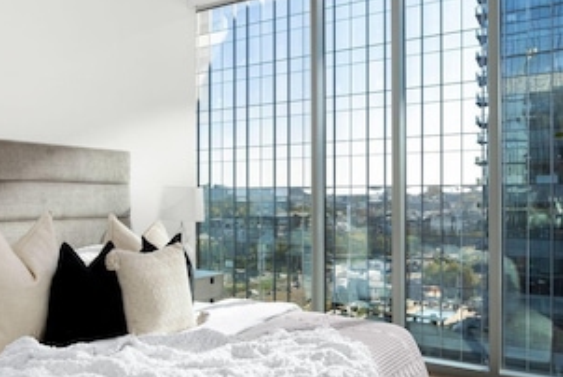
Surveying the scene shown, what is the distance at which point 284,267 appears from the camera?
4.32 m

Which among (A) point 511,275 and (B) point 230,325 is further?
(A) point 511,275

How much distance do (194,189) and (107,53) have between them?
108 cm

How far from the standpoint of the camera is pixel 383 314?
13.2ft

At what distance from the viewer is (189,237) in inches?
172

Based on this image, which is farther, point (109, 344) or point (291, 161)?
point (291, 161)

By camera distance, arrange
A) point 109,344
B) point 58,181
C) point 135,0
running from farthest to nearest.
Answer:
point 135,0, point 58,181, point 109,344

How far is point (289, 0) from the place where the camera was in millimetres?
4389

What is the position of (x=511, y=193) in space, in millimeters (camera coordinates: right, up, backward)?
(1336, -37, -3687)

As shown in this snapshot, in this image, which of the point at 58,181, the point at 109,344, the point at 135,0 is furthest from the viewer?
the point at 135,0

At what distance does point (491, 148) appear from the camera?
3.71 m

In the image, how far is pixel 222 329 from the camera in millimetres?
2503

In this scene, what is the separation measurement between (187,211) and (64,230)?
1009 millimetres

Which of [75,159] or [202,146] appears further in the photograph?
[202,146]

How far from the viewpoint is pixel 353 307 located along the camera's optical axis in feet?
13.4

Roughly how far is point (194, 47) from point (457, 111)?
205 centimetres

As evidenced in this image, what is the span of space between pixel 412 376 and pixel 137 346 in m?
1.08

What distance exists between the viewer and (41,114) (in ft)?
11.0

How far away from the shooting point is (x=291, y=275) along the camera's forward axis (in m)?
4.30

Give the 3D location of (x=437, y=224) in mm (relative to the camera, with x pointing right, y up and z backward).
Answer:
(963, -237, -3876)

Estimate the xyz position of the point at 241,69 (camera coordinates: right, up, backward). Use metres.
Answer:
(-0.32, 0.89, -4.56)

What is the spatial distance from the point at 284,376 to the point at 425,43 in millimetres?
2704

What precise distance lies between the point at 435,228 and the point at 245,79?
1771 millimetres
